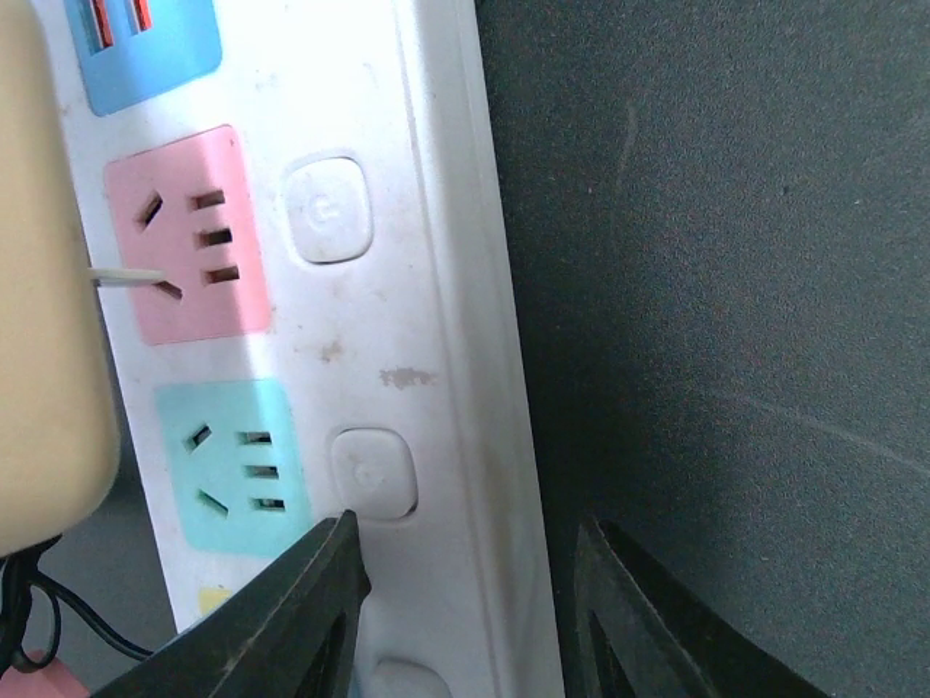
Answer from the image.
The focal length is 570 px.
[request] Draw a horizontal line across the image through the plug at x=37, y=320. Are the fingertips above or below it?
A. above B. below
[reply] B. below
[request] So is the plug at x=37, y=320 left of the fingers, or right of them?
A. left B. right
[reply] A. left
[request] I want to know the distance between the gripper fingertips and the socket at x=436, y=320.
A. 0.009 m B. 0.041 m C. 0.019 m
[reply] B. 0.041 m
